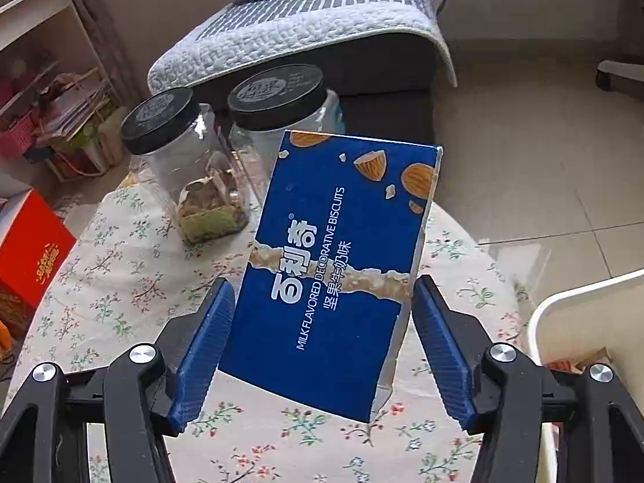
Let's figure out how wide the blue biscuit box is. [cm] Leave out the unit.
5.4
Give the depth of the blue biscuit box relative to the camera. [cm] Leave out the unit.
11.0
